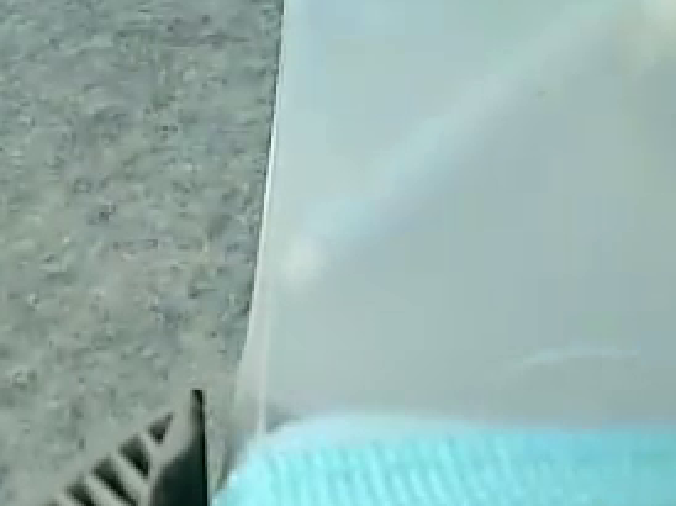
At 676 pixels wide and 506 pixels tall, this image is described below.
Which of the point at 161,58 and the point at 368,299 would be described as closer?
the point at 368,299

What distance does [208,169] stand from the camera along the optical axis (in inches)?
10.39

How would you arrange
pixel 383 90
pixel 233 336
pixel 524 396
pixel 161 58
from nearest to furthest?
pixel 524 396 → pixel 233 336 → pixel 383 90 → pixel 161 58

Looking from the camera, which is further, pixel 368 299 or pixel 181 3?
pixel 181 3

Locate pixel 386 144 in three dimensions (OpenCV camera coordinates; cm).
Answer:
(1.0, -2.4, 24.1)

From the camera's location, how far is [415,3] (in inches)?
10.67

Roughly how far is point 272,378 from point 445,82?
0.278ft

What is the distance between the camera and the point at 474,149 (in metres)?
0.24

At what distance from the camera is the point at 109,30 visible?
0.992ft

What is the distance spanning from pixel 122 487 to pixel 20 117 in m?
0.19

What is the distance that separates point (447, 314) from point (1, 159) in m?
0.13

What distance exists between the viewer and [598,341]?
204mm

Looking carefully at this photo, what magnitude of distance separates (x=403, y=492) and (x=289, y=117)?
0.538ft

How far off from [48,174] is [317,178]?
7.5 centimetres

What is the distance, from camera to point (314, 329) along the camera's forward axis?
0.695 ft

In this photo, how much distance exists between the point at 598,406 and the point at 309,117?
95mm

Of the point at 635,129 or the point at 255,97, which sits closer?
the point at 635,129

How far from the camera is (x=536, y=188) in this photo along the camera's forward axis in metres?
0.23

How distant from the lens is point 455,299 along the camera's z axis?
8.37 inches

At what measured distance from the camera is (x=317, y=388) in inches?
8.02

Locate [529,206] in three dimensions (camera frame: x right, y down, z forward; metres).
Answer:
(0.039, -0.009, 0.225)

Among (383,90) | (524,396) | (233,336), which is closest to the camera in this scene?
(524,396)

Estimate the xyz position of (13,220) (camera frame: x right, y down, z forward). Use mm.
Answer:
(-77, -8, 262)
